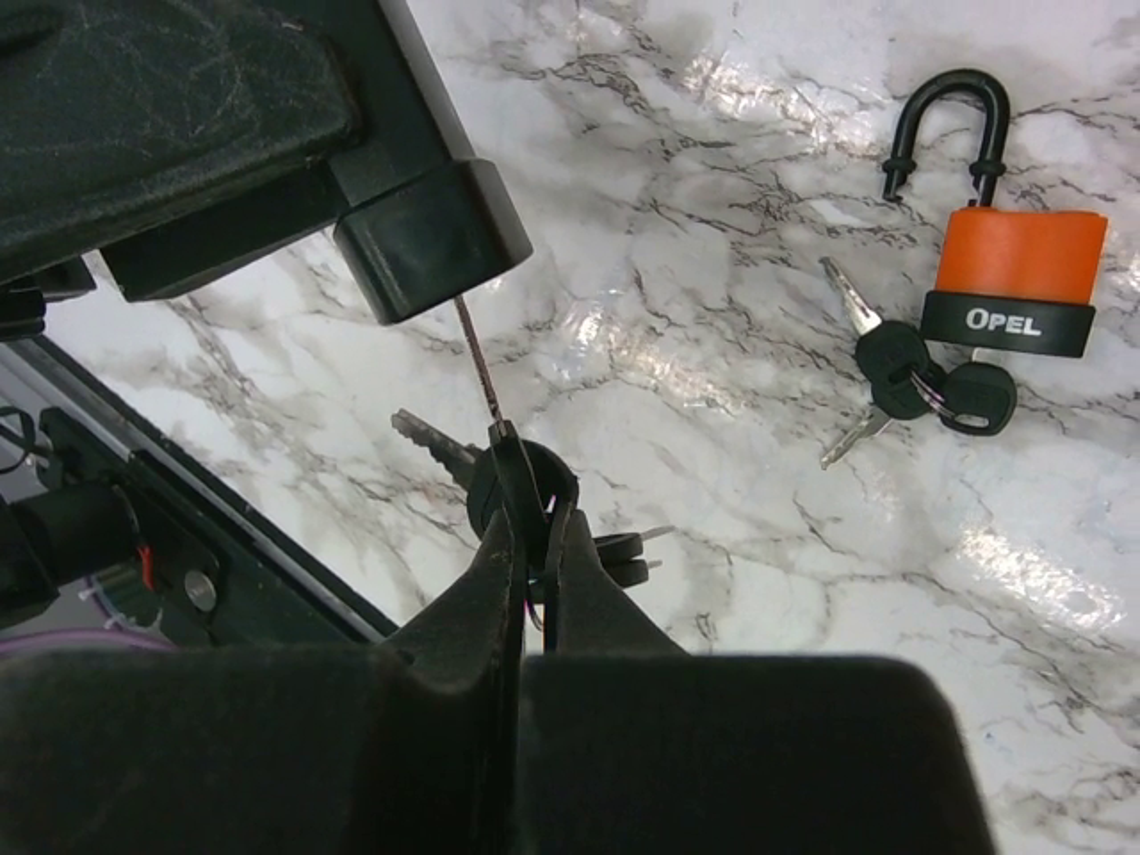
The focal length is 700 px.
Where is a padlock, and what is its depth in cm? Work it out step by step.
Pixel: (1016, 284)
Endpoints: (978, 347), (1006, 95)
Size in the image = √((1006 − 978)² + (347 − 95)²) = 254 px
Physical size ≈ 7.7 cm
Distance from the camera = focal length × physical size / size in the image = 700 × 7.7 / 254 = 21.2 cm
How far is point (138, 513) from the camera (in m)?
0.482
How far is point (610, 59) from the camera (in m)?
0.268
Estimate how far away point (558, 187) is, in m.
0.291
